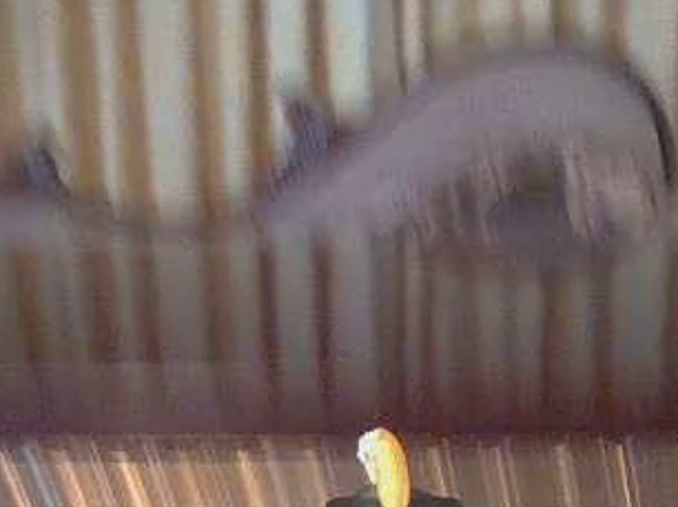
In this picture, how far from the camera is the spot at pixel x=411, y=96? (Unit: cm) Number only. 185.5
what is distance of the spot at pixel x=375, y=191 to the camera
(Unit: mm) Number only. 1824
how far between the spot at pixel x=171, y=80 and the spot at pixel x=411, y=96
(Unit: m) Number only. 0.833
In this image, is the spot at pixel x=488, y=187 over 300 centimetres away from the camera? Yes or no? no
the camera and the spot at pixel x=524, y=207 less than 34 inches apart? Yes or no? no
